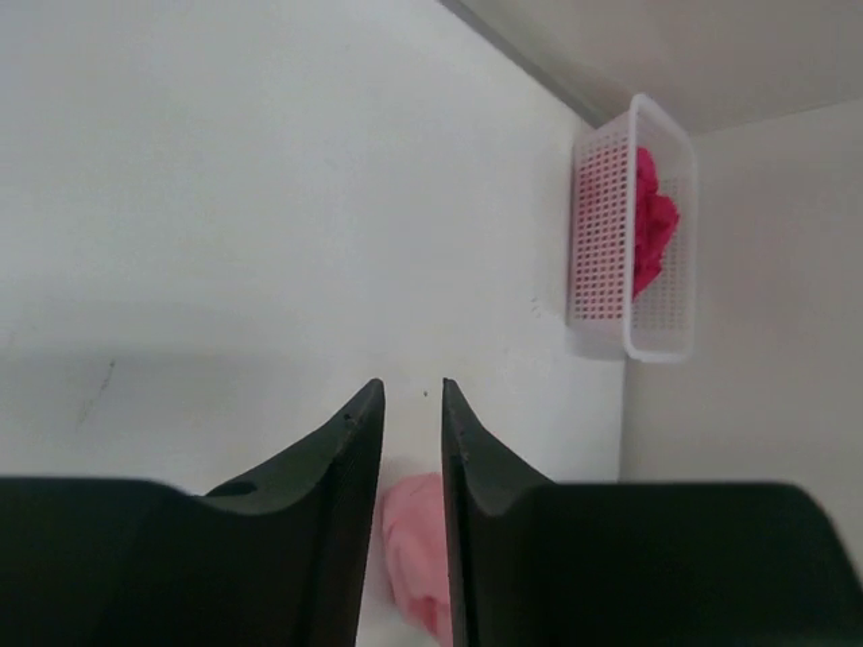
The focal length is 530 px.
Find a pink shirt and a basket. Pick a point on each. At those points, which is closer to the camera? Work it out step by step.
Pink shirt: pixel (411, 541), depth: about 45.9 cm
Basket: pixel (599, 243), depth: about 70.7 cm
Compare the depths: 45.9 < 70.7
Closer: pink shirt
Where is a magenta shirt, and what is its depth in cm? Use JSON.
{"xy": [656, 223], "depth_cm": 81.7}
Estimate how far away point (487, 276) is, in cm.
61.1
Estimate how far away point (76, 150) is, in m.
0.313
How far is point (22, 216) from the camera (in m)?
0.295
